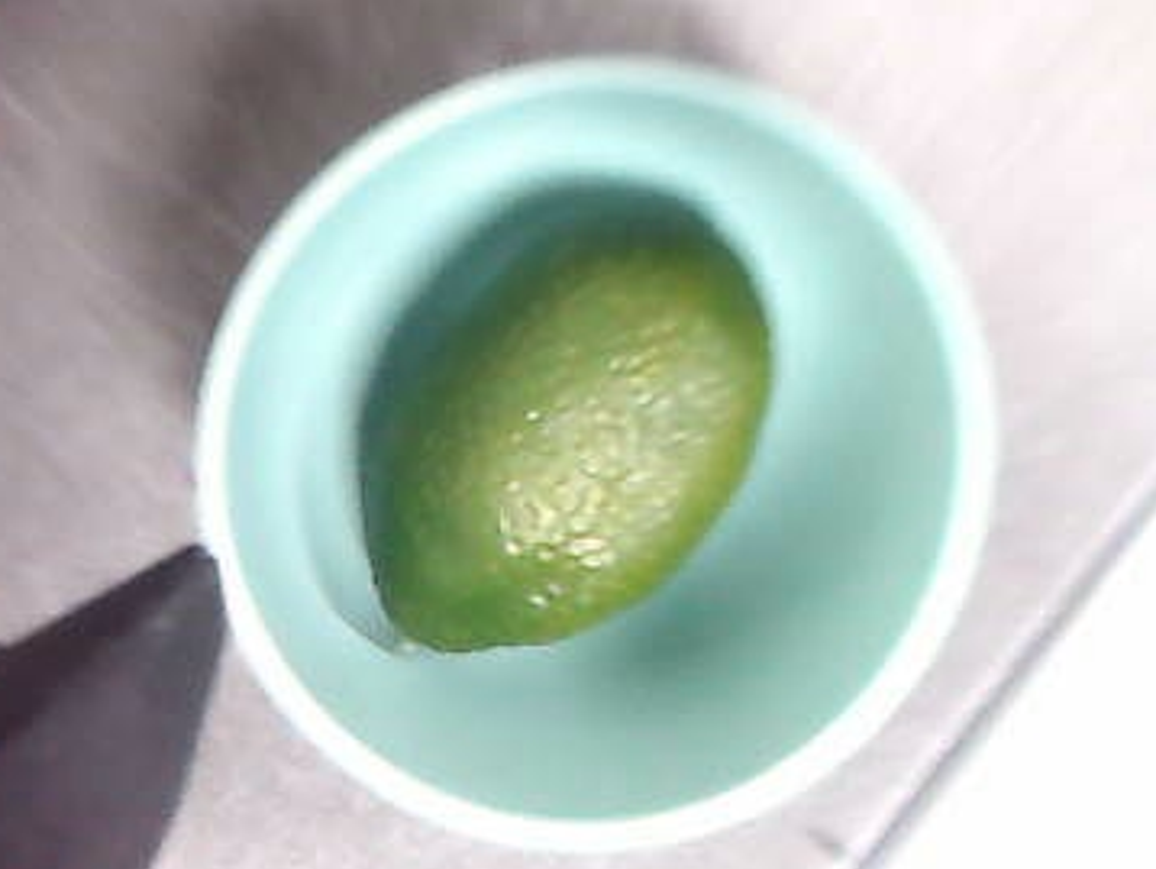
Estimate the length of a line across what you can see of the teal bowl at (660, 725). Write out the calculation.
True size ≈ 12.3 cm
Edges: (318, 178), (871, 731)
Size in the image = sqrt((871 - 318)^2 + (731 - 178)^2) = 782 px
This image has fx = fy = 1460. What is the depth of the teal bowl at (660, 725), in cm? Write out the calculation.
Distance from the camera = focal length * true size / size in the image = 1460 * 12.3 / 782 = 23.0 cm
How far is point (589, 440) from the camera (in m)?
0.233
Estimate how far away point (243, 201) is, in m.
0.271
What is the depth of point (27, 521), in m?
0.265
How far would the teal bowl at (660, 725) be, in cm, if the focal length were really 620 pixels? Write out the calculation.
Distance from the camera = focal length * true size / size in the image = 620 * 12.3 / 782 = 9.8 cm
